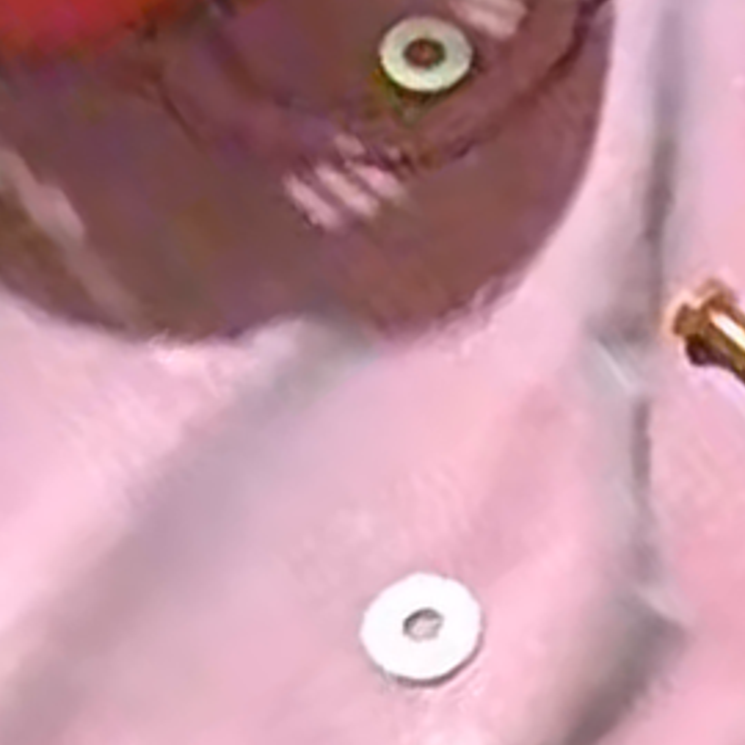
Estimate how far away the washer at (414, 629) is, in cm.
47.7
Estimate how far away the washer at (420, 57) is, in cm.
55.8
